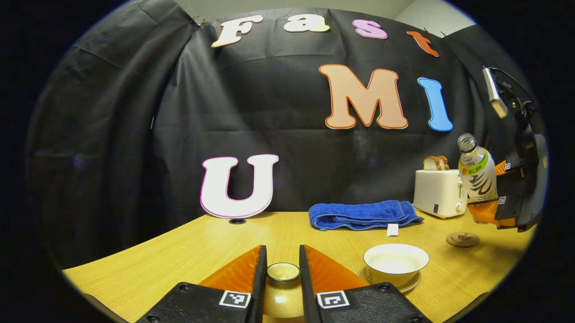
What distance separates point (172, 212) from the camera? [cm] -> From where the picture was taken, point (172, 212) is about 68.1 cm away.
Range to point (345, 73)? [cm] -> Seen from the camera, point (345, 73) lies at a depth of 68.1 cm.
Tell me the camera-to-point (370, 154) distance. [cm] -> The depth of point (370, 154) is 72.3 cm.
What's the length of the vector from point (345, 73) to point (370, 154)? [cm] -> Taking depth into account, point (345, 73) and point (370, 154) are 43.4 cm apart.
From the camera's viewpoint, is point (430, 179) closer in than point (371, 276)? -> no
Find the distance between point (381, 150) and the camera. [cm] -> The distance between the lens and point (381, 150) is 71.4 cm.
